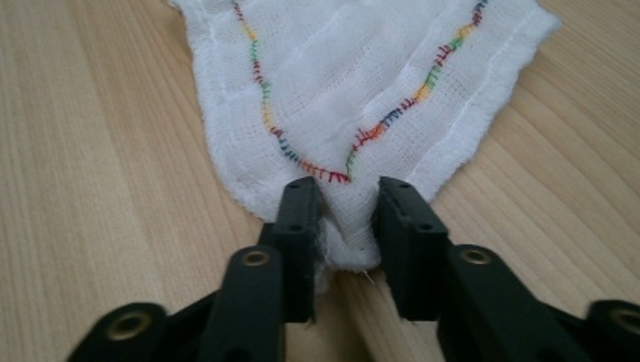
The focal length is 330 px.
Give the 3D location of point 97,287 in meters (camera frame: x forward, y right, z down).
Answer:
(0.102, -0.069, 0.033)

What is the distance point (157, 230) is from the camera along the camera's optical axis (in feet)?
0.36

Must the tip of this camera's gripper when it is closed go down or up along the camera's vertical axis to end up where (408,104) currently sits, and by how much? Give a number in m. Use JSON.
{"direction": "up", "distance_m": 0.037}

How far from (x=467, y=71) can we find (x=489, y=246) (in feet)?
0.23

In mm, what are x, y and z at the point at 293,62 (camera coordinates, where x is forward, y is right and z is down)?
(130, -10, -48)

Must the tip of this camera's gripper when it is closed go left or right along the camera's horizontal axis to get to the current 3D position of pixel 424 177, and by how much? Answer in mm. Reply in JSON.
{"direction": "right", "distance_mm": 25}

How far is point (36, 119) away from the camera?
0.425 feet

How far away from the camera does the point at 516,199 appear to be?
0.12 m

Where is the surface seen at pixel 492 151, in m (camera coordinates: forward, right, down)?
(0.129, 0.069, -0.012)

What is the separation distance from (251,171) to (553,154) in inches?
4.65

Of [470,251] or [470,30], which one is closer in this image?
[470,251]

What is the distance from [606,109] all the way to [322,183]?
13.5cm

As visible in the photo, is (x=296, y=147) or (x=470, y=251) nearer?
(x=470, y=251)

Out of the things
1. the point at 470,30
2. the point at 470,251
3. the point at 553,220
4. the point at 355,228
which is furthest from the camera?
the point at 470,30

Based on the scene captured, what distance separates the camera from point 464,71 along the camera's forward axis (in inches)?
5.17

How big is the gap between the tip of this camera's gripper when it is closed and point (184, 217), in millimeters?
55

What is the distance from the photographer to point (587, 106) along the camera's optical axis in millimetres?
142

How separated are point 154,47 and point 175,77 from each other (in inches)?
0.88

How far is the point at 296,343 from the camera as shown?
0.10m

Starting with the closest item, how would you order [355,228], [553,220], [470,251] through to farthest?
[470,251], [355,228], [553,220]

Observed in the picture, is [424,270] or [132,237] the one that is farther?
[132,237]

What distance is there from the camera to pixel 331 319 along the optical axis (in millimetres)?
100

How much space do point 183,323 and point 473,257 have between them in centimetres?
5.9

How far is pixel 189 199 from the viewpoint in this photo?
0.12m

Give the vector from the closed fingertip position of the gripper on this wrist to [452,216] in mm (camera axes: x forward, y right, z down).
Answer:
(4, 39, 4)

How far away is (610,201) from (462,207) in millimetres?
57

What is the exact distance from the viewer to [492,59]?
0.448 feet
